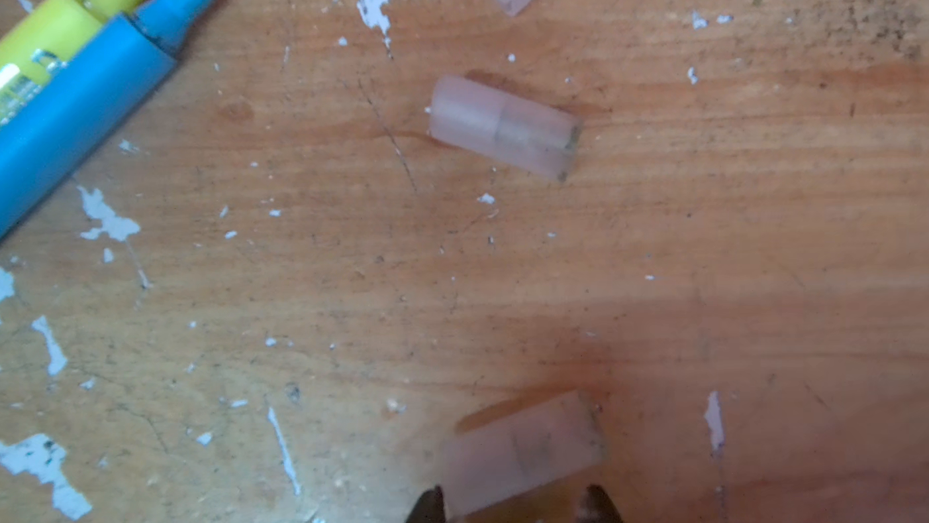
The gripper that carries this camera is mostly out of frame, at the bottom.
Prompt: How far in front of the end effector tip, along its axis, is the yellow pen seen at (18, 65)? Reply in plain English.
Response: 5.8 cm more.

Prompt: Where is the yellow pen seen at (18, 65) vertically relative to where my hand is pointing, in the wrist camera image? Reply in plain English.
Response: Offset is 7.7 cm up.

Prompt: side-to-side offset of the yellow pen seen at (18, 65) from fingertips
Reply in plain English.
Response: I'd say 12.1 cm left.

